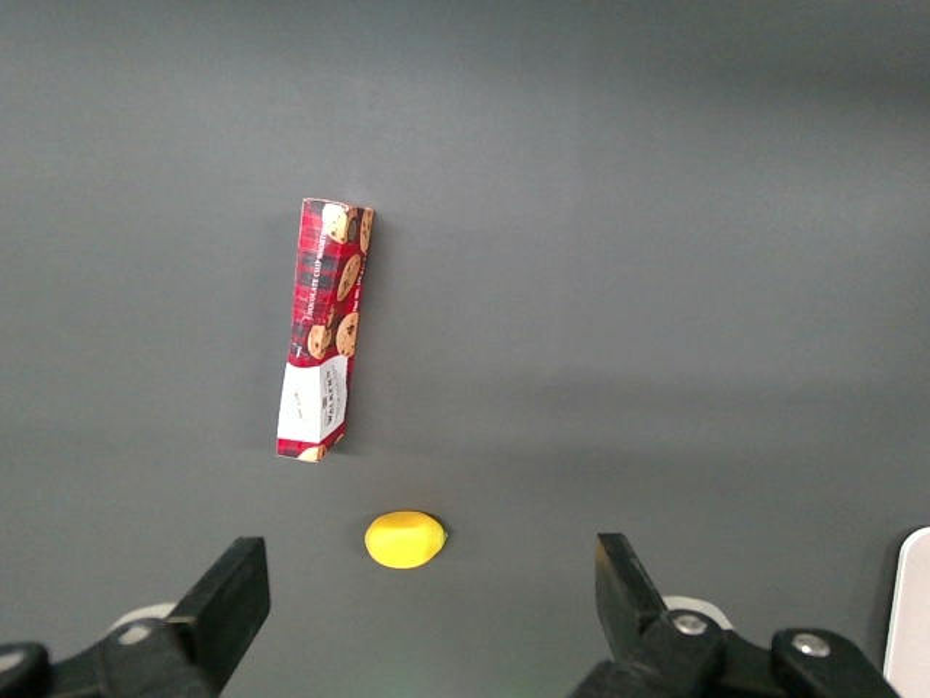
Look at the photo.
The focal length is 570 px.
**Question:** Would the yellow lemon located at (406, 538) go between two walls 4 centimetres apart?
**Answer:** No

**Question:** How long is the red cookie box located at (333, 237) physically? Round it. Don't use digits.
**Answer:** Twenty-three centimetres

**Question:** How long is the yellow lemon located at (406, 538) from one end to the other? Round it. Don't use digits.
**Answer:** Eight centimetres

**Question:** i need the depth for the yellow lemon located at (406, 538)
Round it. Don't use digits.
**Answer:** Fifty-six centimetres

